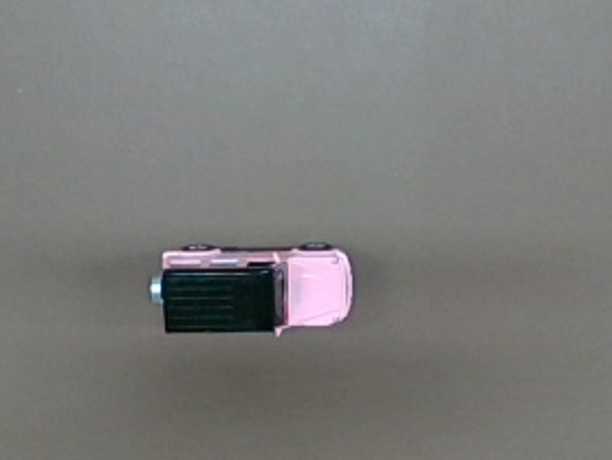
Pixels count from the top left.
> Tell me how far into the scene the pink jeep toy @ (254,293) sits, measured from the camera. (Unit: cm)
54.4 cm.
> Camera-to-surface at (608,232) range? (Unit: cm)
59.4 cm.
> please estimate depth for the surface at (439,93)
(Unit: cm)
57.8 cm.
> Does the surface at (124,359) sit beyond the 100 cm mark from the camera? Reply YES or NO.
NO.
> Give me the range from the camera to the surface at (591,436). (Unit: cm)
61.8 cm.
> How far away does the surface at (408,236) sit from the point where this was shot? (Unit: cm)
59.5 cm.
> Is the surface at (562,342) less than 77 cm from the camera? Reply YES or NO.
YES.
